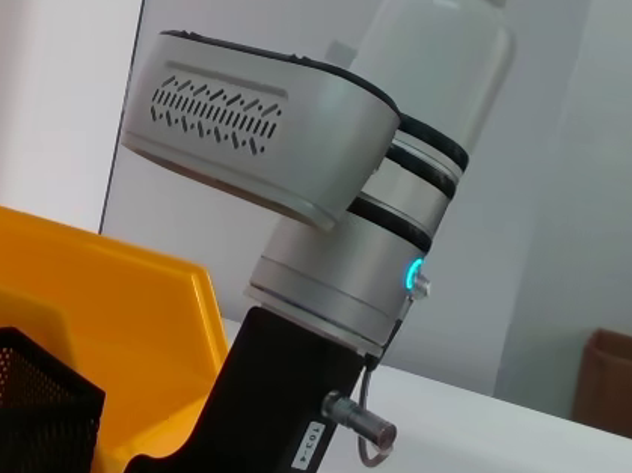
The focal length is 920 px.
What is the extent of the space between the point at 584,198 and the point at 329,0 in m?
2.043

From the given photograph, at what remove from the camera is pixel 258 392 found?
0.337 meters

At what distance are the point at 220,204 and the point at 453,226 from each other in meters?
0.222

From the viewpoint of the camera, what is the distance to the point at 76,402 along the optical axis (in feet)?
1.122

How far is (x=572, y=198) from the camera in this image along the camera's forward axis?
2726mm

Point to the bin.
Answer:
(58, 296)

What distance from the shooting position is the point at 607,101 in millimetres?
2657

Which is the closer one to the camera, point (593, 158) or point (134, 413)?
point (134, 413)

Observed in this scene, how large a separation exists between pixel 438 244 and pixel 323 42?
21.4cm

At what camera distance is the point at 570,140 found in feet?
8.847

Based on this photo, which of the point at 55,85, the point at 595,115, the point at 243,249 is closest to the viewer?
the point at 55,85

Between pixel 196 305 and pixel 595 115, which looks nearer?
pixel 196 305

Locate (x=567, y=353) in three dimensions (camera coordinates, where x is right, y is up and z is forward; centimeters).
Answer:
(75.8, -35.2, 280.5)

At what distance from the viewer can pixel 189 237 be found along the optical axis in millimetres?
893

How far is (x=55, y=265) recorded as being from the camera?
0.529m

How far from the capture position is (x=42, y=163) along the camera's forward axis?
2.539 ft

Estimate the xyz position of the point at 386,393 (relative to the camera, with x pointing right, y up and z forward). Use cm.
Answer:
(5.7, -12.8, 75.0)

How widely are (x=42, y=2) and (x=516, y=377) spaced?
7.772ft
